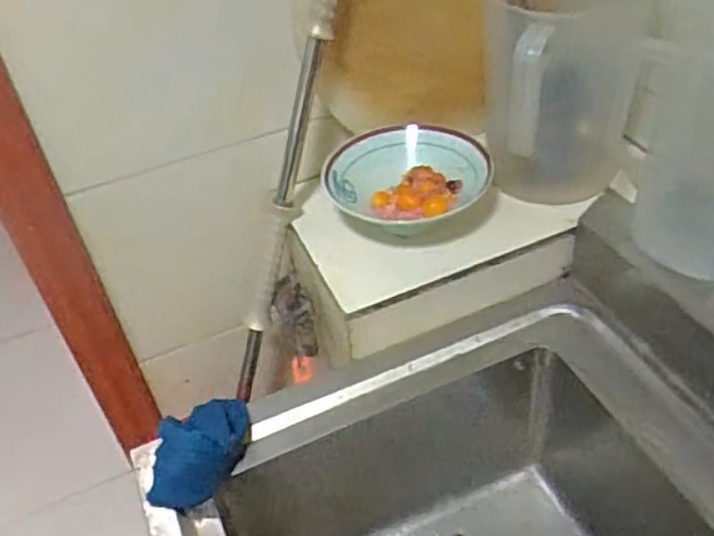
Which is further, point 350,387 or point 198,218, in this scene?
point 198,218

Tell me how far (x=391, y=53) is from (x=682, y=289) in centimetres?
43.9

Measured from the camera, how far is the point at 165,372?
3.612ft

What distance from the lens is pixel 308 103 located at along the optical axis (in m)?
0.932

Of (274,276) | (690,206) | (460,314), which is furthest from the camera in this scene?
(274,276)

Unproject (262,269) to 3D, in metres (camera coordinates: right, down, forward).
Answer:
(-0.129, 0.003, 0.994)

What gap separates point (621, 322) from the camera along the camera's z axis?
33.66 inches

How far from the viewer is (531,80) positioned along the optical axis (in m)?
0.790

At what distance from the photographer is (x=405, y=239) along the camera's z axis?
899mm

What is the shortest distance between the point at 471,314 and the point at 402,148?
0.763ft

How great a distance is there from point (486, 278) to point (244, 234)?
0.322m

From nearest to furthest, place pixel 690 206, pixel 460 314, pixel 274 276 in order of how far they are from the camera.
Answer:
pixel 690 206
pixel 460 314
pixel 274 276

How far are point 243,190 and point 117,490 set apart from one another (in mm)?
900

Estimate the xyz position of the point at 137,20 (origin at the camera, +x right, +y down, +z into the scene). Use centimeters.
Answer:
(-25.8, -29.1, 85.5)

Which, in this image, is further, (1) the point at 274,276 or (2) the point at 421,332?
(1) the point at 274,276

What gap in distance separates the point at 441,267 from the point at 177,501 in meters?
0.383

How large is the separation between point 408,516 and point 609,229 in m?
0.436

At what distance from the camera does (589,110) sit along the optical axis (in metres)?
0.852

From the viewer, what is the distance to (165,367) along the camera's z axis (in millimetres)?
1097

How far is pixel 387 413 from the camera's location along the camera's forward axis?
0.818 m

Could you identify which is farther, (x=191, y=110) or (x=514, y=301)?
(x=191, y=110)

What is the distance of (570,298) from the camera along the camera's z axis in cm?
90.1

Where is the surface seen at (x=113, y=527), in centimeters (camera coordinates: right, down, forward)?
(-50.4, 53.8, 150.7)
